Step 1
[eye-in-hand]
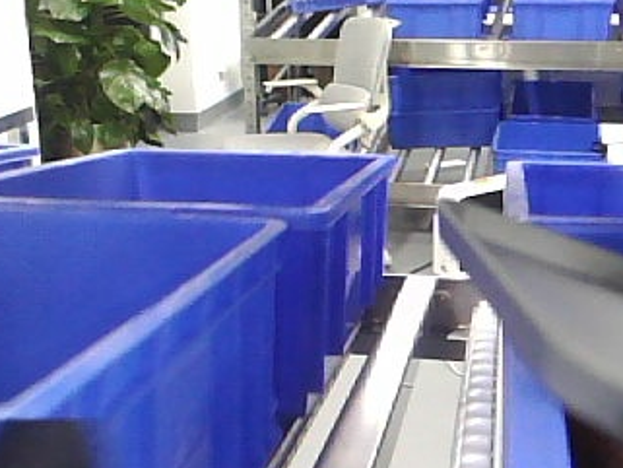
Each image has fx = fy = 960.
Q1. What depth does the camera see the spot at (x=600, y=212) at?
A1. The z-distance from the camera to the spot at (x=600, y=212) is 100.8 cm.

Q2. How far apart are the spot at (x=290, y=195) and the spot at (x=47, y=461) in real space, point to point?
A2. From the spot at (x=290, y=195) to the spot at (x=47, y=461) it is 90.3 cm.

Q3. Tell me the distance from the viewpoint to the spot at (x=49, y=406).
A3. The depth of the spot at (x=49, y=406) is 35.3 cm.

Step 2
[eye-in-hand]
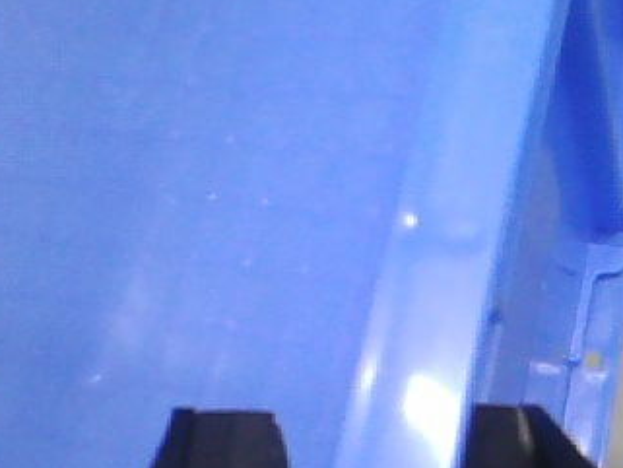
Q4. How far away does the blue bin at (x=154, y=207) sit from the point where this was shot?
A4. Judging by eye, the blue bin at (x=154, y=207) is 32.9 cm from the camera.

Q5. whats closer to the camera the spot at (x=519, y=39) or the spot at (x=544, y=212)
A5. Between the spot at (x=519, y=39) and the spot at (x=544, y=212), the lens is nearest to the spot at (x=519, y=39).

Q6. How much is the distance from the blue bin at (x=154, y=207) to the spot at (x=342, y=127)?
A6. A straight line from the blue bin at (x=154, y=207) to the spot at (x=342, y=127) would be 7.0 cm long.

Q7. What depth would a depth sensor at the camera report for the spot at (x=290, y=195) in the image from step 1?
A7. The z-distance from the camera to the spot at (x=290, y=195) in the image from step 1 is 101.1 cm.

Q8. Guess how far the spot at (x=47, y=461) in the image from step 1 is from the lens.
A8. The distance between the lens and the spot at (x=47, y=461) in the image from step 1 is 11.0 cm.

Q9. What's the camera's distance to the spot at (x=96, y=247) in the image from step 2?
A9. The depth at the spot at (x=96, y=247) in the image from step 2 is 33.0 cm.

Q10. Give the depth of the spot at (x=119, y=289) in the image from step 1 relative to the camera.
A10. The spot at (x=119, y=289) in the image from step 1 appears at a camera distance of 74.7 cm.

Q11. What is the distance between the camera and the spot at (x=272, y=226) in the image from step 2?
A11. The spot at (x=272, y=226) in the image from step 2 lies at roughly 31.2 cm from the camera.

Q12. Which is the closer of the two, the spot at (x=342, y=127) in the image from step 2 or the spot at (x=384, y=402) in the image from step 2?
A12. Looking at the spot at (x=342, y=127) in the image from step 2 and the spot at (x=384, y=402) in the image from step 2, the camera sits closer to the spot at (x=384, y=402) in the image from step 2.

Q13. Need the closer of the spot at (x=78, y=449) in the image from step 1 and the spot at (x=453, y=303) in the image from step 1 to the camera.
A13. Of the spot at (x=78, y=449) in the image from step 1 and the spot at (x=453, y=303) in the image from step 1, the shallower in depth is the spot at (x=78, y=449) in the image from step 1.

